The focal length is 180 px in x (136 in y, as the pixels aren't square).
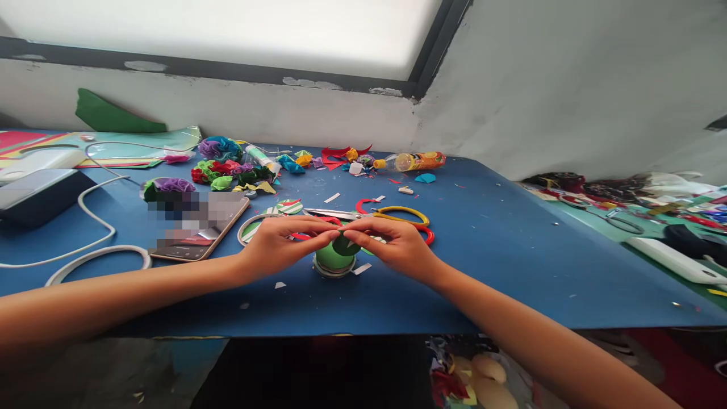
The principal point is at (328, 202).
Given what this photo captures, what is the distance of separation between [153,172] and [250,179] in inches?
8.77

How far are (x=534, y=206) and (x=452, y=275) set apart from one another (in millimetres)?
445

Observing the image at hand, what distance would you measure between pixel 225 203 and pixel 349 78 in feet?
1.659

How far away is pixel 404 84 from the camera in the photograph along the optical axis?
1.567 feet

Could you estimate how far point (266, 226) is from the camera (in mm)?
180

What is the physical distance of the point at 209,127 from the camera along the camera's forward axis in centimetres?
57.1

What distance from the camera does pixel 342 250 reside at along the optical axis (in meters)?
0.218

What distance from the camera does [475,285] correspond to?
0.590 ft

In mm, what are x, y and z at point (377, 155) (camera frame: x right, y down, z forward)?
(163, -208, 597)

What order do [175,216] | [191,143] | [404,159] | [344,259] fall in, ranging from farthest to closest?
[191,143] → [404,159] → [175,216] → [344,259]

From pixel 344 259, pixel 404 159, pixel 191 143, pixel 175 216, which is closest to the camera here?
pixel 344 259

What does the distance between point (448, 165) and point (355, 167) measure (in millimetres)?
327

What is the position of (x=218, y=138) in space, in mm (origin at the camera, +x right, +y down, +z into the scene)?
(-243, -187, 396)

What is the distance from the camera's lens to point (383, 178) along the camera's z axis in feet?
1.516

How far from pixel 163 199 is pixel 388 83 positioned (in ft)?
2.053

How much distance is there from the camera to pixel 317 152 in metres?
0.662

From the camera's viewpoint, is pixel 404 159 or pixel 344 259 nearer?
pixel 344 259

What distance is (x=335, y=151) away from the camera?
55.5cm

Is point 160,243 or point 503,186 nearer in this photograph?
point 160,243

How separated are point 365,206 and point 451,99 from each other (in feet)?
1.630

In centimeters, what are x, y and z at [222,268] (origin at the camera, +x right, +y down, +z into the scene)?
(-9.9, 8.2, 16.8)

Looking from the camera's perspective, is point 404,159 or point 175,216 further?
point 404,159

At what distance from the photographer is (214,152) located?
386 mm
